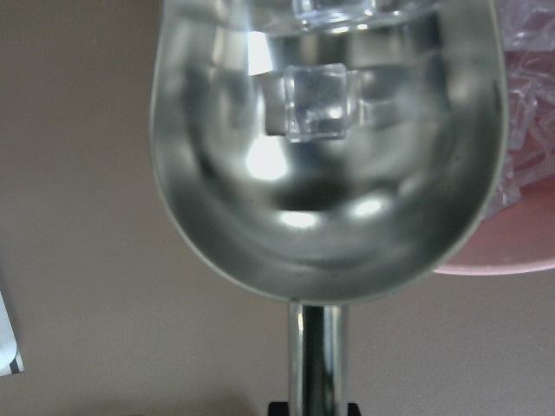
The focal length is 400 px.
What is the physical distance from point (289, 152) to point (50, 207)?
0.21 meters

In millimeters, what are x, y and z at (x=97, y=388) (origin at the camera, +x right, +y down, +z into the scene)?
(-125, 126, 277)

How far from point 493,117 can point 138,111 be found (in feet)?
0.67

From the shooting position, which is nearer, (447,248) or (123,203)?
(447,248)

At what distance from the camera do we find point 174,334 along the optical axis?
0.26 m

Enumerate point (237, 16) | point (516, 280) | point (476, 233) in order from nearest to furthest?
point (237, 16) → point (476, 233) → point (516, 280)

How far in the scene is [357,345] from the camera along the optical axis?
0.782ft

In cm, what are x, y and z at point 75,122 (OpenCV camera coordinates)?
(-13.1, -5.4, 25.7)

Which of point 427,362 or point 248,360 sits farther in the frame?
point 248,360

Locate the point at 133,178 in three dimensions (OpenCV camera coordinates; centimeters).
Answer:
(-9.2, -1.8, 25.4)

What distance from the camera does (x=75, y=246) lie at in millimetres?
268

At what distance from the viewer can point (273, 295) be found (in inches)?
4.21

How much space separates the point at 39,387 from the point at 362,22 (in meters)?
0.32

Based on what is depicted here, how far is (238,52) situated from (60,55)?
181mm

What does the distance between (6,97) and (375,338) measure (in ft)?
0.93

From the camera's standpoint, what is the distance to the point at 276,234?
0.398 feet

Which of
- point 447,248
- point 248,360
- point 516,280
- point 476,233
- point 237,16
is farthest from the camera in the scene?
point 248,360

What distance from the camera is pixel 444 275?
224 millimetres

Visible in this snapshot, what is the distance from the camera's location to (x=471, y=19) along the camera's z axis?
0.11m

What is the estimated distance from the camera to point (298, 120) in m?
0.13

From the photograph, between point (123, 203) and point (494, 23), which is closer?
point (494, 23)

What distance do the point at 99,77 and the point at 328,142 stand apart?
0.612 feet

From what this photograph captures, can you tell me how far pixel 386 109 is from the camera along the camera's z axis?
0.13 meters
